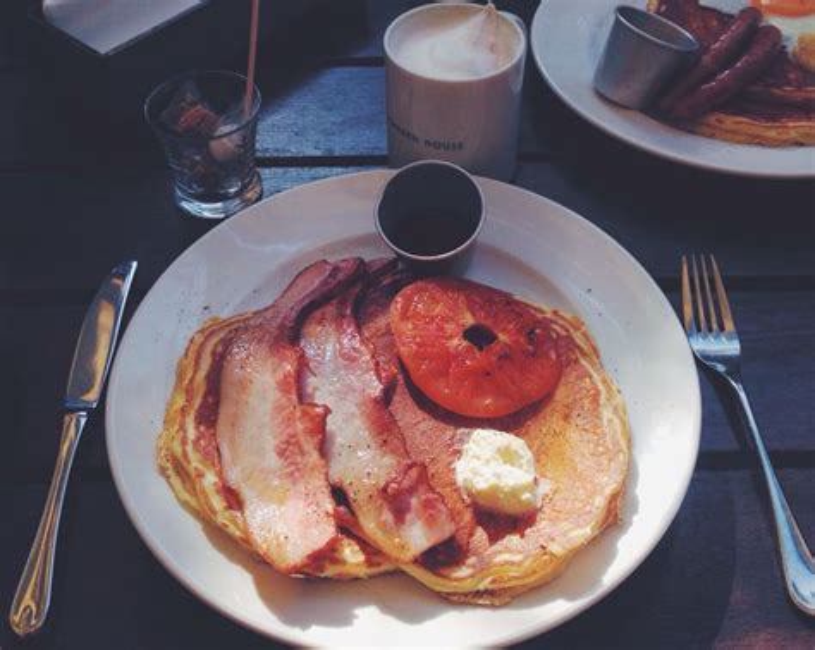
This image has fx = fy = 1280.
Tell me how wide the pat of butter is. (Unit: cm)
3.4

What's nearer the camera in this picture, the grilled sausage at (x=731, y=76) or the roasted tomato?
roasted tomato

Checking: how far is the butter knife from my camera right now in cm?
61.0

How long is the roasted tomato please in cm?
8.8

